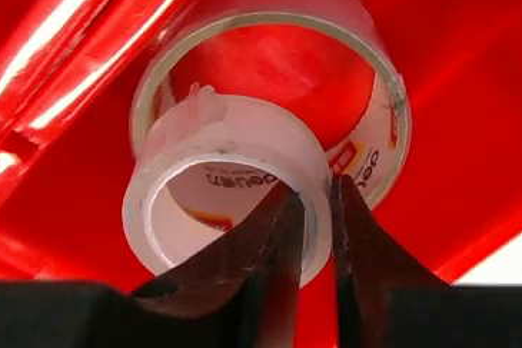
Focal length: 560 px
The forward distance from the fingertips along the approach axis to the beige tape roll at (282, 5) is 40 millimetres.
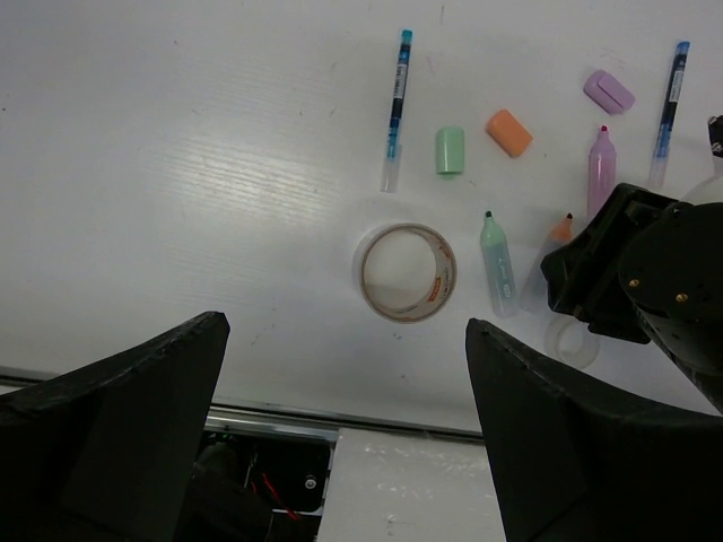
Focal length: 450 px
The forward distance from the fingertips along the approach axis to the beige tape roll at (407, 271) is 185 millimetres.
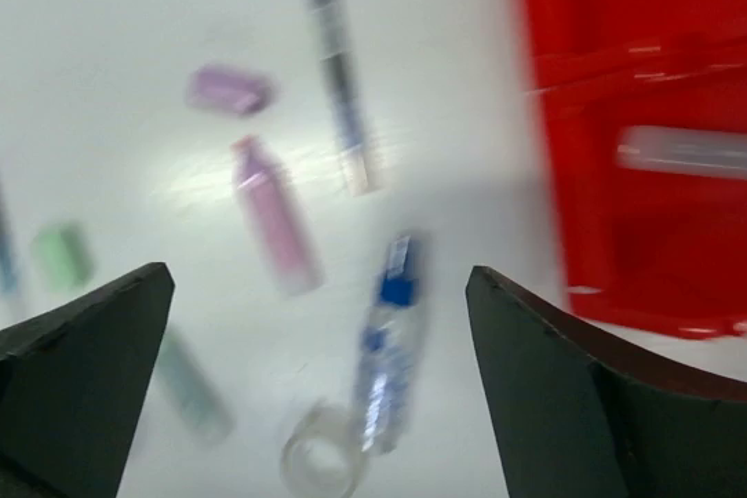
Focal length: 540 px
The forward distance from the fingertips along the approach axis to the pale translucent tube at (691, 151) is 123 millimetres.
